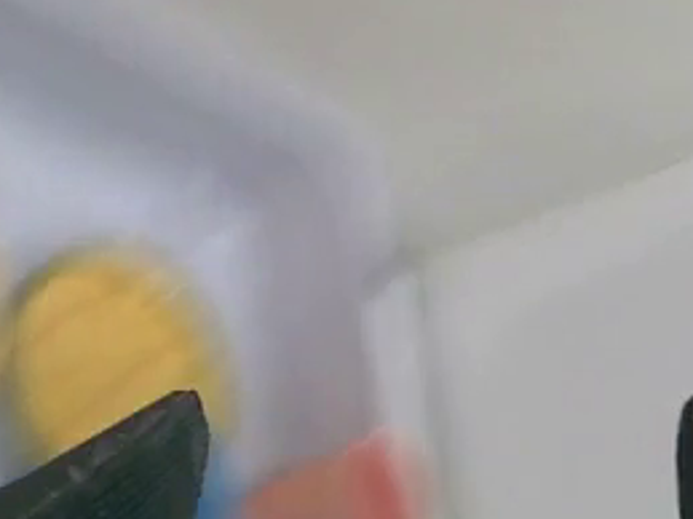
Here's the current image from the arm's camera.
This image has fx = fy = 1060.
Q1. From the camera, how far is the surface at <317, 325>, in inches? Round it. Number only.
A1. 31

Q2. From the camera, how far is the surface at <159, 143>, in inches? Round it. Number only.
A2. 30

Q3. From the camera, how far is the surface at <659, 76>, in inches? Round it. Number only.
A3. 31

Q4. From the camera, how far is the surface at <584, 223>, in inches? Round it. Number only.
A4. 38

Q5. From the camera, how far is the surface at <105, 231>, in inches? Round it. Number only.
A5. 28

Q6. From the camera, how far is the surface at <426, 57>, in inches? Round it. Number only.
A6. 29

